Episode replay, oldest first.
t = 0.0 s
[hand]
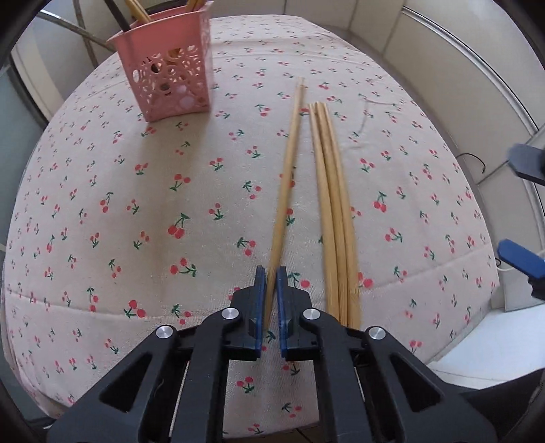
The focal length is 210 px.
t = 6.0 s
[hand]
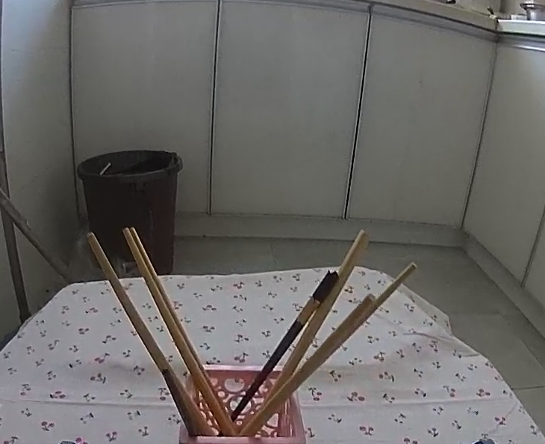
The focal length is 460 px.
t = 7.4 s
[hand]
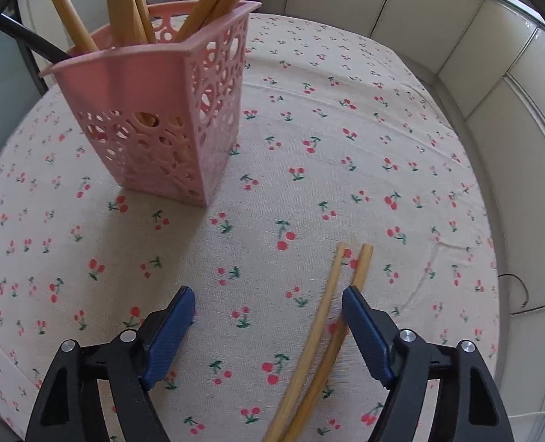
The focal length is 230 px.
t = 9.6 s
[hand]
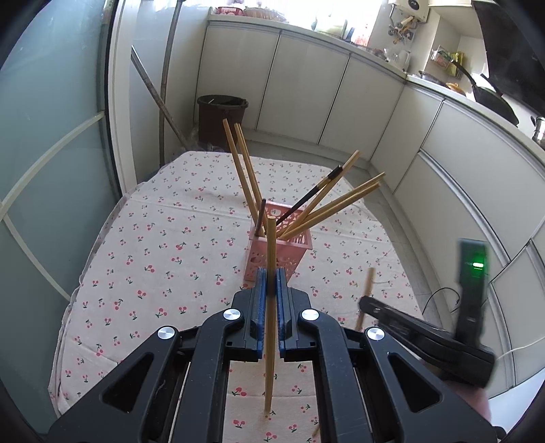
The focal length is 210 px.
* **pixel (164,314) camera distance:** 23.8 cm
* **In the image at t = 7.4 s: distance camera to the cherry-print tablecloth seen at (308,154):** 16.4 cm
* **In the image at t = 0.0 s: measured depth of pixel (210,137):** 16.1 cm
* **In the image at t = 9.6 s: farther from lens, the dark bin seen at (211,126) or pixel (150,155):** the dark bin seen at (211,126)
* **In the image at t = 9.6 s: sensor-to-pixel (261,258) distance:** 26.9 cm
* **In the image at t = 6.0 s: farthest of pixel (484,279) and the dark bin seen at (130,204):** pixel (484,279)
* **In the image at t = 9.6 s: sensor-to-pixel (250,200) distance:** 23.3 cm
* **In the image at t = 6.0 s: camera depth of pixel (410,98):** 126.6 cm
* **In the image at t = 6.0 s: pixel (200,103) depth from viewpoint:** 122.0 cm
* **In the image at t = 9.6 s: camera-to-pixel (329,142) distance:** 125.2 cm
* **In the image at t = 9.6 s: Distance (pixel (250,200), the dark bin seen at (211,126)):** 83.9 cm
